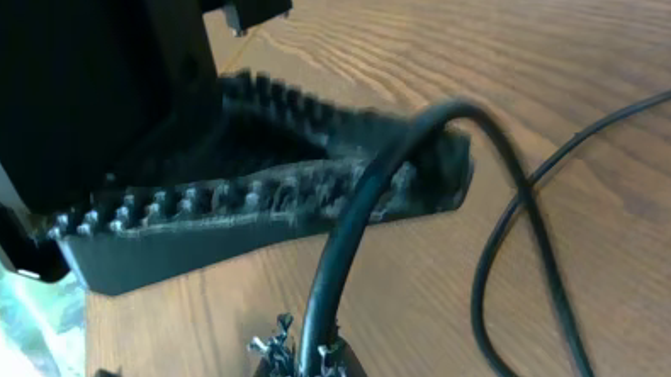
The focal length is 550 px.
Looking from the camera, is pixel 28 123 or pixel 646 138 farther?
pixel 646 138

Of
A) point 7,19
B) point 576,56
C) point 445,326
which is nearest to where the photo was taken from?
point 7,19

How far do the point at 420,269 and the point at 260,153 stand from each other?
0.234 m

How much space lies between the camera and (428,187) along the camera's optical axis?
9.5cm

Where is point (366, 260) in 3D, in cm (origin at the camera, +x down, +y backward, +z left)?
(4.9, -37.7, -2.0)

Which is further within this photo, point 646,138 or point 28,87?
point 646,138

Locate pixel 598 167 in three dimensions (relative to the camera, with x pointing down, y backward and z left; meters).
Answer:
(-0.011, -0.289, -0.132)

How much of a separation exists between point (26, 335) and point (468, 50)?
0.836 m

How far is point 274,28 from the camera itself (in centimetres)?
78.1

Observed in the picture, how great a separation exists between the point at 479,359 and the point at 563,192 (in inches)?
3.79

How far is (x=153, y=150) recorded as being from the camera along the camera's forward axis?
122 mm

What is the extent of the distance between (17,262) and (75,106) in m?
0.038

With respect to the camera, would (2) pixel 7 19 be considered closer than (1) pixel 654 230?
Yes

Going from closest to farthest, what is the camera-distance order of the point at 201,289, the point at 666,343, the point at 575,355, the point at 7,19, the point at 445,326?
the point at 7,19 → the point at 666,343 → the point at 575,355 → the point at 445,326 → the point at 201,289

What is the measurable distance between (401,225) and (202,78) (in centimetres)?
24.9

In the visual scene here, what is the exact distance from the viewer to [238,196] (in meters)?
0.100

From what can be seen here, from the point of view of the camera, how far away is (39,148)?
9.8 cm

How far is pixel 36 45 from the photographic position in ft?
0.308

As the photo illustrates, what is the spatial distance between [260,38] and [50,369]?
656 mm

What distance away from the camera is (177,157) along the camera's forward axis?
120 mm

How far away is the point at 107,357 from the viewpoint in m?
0.595

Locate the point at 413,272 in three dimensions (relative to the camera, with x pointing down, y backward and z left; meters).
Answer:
(0.051, -0.340, -0.047)

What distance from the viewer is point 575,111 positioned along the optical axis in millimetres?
319
